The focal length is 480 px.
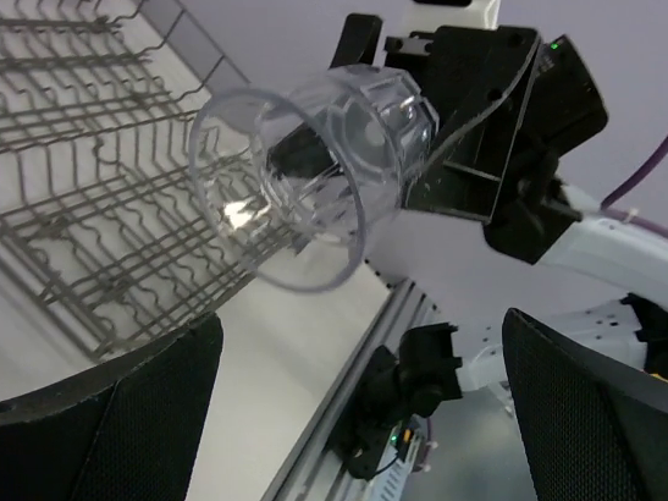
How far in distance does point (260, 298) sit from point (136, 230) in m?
0.16

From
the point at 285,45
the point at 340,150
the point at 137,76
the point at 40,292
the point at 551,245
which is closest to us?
the point at 340,150

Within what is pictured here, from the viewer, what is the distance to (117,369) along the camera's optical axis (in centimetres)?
10.0

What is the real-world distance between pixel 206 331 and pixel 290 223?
2.76 inches

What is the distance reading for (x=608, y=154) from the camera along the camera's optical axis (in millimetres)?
661

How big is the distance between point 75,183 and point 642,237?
1.797ft

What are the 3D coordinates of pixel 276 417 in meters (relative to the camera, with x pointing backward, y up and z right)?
(-0.515, -0.180, -0.062)

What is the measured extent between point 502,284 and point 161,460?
2.573 feet

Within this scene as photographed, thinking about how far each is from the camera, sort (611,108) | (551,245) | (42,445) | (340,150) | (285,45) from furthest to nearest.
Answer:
(285,45) → (611,108) → (551,245) → (340,150) → (42,445)

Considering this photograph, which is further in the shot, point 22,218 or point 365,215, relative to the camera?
point 22,218

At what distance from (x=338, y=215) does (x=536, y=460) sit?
0.11 metres

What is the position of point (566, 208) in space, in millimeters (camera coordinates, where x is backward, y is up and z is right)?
(-367, 33, 183)

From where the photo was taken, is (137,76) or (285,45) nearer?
(137,76)

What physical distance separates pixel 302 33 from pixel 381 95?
2.125 feet

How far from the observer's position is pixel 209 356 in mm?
141

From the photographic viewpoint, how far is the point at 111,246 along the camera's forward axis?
0.50 metres

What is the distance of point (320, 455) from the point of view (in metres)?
0.52

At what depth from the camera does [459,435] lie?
709 mm

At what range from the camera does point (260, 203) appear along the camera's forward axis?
0.19 m

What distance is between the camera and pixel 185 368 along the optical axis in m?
0.12

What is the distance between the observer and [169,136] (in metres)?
0.65

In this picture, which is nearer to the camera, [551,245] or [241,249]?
[241,249]

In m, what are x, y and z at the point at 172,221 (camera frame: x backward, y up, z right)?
(-0.573, 0.033, -0.189)
